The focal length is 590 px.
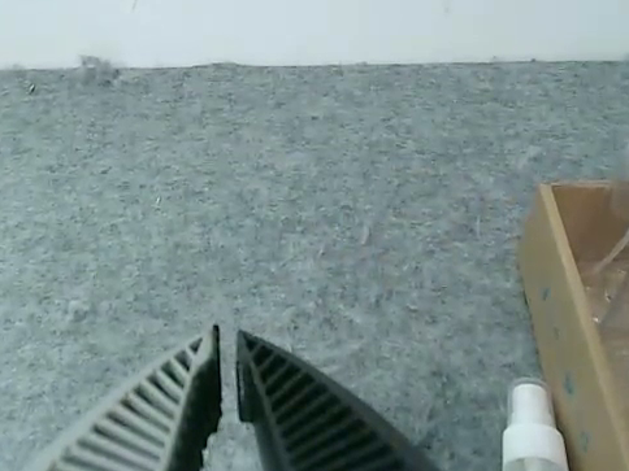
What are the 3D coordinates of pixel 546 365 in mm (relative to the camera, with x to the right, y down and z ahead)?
(110, 62, 285)

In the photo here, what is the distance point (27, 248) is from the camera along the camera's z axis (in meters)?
0.350

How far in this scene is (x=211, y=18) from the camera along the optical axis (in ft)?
1.678

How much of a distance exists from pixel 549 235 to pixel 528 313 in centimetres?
4.8

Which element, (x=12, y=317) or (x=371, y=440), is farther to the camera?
(x=12, y=317)

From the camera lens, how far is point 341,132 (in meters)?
0.435

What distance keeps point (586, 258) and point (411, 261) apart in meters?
0.095

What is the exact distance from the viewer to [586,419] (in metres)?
0.233

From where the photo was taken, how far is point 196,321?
0.314m

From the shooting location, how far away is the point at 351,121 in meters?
0.446

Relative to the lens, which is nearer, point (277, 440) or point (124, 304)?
point (277, 440)

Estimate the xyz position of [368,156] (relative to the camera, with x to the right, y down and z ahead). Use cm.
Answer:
(3.8, -5.6, 41.5)

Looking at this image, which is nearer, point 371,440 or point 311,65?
point 371,440

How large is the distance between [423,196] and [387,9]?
0.205m

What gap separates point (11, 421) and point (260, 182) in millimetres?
206

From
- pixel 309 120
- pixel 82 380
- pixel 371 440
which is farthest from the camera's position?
pixel 309 120

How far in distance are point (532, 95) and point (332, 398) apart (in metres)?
0.419

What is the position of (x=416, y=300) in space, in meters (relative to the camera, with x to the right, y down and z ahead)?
(0.056, 0.036, 0.322)

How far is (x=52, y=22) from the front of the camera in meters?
0.513

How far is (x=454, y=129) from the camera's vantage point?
436mm

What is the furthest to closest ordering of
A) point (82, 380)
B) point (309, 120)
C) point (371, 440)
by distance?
point (309, 120) > point (82, 380) > point (371, 440)

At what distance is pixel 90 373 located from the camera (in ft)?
0.961

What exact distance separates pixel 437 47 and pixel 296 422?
0.480 metres
